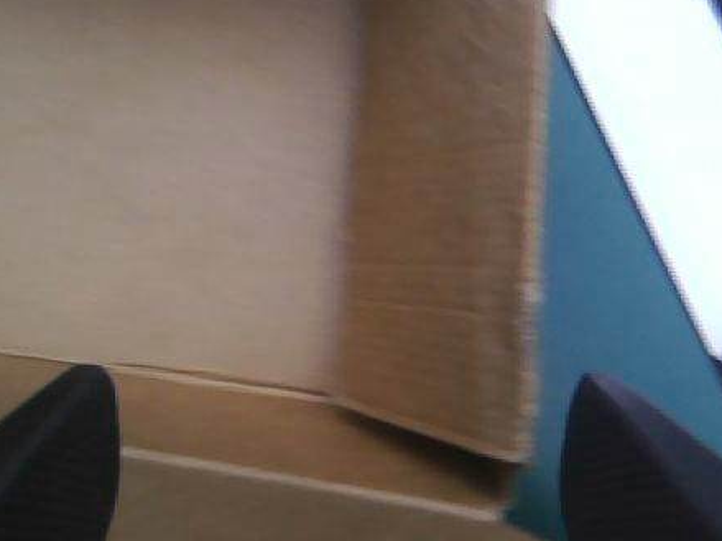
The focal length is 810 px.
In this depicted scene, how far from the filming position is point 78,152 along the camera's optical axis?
33.6 cm

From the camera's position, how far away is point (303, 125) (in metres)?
0.331

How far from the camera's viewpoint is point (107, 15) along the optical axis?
1.097 ft

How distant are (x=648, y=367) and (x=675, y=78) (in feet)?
0.517

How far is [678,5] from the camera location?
398mm

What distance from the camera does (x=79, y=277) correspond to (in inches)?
13.24

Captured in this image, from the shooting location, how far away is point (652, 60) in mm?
399

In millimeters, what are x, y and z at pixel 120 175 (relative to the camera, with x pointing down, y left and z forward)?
(-40, 101, 335)

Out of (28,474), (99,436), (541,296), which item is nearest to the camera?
(28,474)

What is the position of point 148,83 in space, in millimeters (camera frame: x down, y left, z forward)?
(-79, 89, 334)

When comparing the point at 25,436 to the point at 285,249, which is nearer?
the point at 25,436

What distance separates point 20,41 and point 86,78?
33 millimetres

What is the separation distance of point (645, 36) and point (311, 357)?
0.752ft

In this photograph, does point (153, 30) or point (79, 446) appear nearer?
point (79, 446)

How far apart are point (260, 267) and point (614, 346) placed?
14.2cm

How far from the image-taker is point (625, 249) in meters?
0.325

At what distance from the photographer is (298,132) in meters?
0.331

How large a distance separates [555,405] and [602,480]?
0.714 feet

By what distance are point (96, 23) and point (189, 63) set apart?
0.044m

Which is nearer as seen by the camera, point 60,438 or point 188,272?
point 60,438

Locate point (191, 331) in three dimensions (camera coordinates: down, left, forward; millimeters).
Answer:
(25, 69, 333)

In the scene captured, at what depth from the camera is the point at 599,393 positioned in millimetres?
113

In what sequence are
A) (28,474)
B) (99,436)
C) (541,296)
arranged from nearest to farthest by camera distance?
(28,474) < (99,436) < (541,296)
